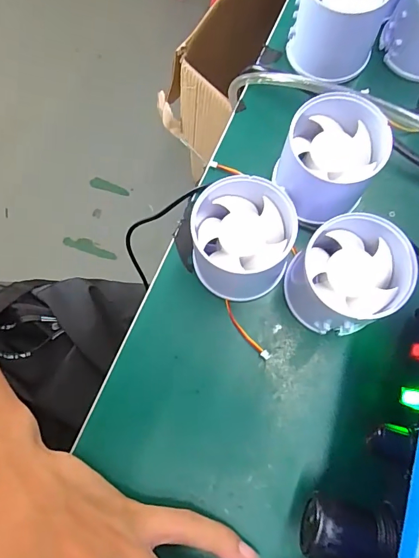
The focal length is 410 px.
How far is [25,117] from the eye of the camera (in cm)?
169.7

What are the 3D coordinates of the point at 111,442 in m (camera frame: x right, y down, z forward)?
(-0.054, 0.091, 0.226)

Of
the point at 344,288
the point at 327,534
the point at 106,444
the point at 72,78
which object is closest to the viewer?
the point at 327,534

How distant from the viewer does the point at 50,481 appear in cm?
19.9

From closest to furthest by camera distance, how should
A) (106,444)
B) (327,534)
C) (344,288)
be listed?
(327,534)
(344,288)
(106,444)

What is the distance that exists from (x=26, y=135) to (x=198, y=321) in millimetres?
1790

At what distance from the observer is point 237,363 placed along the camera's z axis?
0.765 ft

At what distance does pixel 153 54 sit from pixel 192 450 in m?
1.57

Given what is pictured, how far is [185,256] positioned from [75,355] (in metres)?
0.19

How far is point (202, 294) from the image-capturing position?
0.806 feet

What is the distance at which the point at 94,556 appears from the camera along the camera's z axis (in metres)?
0.17

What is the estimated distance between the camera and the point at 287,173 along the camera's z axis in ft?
0.74

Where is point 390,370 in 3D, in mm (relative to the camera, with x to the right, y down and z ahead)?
(100, 50, 225)

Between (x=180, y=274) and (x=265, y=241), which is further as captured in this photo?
(x=180, y=274)

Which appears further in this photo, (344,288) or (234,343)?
(234,343)

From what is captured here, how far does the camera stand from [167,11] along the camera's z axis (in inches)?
52.16

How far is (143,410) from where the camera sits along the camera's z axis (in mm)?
229

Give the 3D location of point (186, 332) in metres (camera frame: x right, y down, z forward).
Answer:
(-0.014, 0.031, 0.241)

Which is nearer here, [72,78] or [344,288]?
[344,288]

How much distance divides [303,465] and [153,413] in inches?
3.40

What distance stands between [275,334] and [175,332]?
58 mm

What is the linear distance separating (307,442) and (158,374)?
9.0cm

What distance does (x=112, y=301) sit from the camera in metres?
0.42
